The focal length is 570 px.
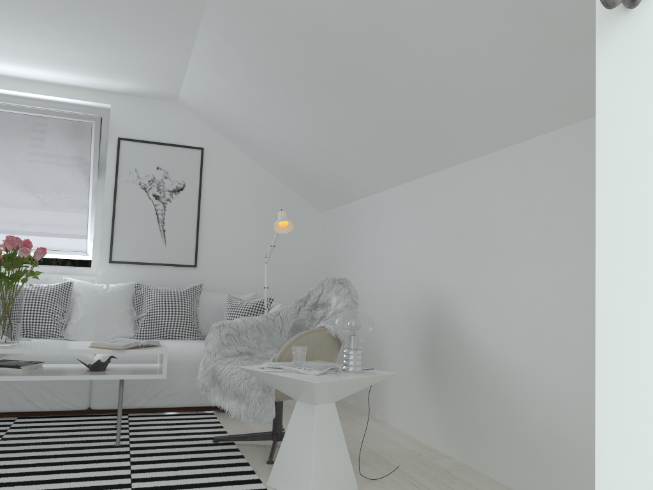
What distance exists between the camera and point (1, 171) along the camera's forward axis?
467cm

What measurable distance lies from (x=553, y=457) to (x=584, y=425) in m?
0.24

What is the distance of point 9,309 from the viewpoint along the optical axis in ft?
10.0

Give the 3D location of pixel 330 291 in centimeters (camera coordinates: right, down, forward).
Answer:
(3, 29, 350)

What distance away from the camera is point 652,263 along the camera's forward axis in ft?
1.38

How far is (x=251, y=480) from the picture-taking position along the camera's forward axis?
8.47ft

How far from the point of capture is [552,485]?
237 centimetres

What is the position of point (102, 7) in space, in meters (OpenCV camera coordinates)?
(-1.32, -1.40, 3.33)

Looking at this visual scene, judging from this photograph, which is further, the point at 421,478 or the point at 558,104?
the point at 421,478

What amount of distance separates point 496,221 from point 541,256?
1.24 ft

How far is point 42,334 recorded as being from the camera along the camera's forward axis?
13.2 ft

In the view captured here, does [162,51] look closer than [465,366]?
No

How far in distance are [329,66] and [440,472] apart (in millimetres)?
2193

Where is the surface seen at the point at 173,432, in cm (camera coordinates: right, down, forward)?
(-91, 111, 335)

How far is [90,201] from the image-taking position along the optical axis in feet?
16.2

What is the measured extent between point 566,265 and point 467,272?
724mm

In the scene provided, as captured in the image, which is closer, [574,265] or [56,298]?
[574,265]

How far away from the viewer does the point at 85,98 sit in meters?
4.76

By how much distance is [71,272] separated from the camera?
476 cm

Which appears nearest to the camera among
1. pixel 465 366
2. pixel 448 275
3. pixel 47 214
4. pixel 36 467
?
pixel 36 467

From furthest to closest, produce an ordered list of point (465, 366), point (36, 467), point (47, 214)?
point (47, 214), point (465, 366), point (36, 467)

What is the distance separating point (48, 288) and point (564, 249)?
356 cm

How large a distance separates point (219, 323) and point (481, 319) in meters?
1.48
